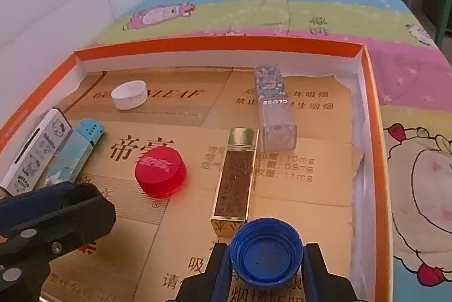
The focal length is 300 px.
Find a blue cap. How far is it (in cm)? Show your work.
Position in the image: (266, 259)
Edge pixels: (266, 217), (266, 287)
Size in pixels = 287 - 217 = 70 px
Physical size ~ 3.0 cm
Depth = focal length * physical size / size in pixels = 300 * 3.0 / 70 = 12.9 cm
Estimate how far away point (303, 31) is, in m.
0.31
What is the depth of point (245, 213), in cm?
13.6
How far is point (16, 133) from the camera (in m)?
0.20
